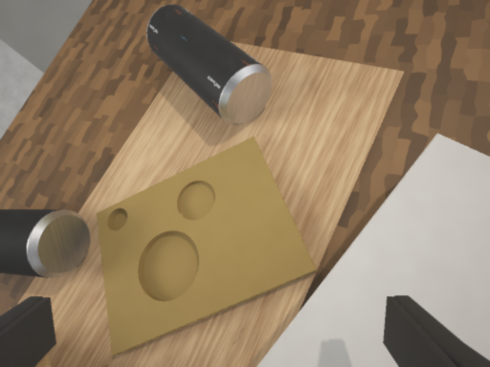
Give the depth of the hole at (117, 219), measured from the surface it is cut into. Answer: Approx. 0.8 cm
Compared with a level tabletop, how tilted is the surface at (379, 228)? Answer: Approx. 0°
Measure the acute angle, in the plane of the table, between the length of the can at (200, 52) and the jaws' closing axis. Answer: Approx. 51°
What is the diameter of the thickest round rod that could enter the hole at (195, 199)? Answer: Approx. 3.3 cm
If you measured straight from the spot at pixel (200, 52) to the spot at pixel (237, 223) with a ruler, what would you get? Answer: Approx. 13.8 cm
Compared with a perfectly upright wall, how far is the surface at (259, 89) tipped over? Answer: Approx. 0°
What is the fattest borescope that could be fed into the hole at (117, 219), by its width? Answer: Approx. 2.0 cm
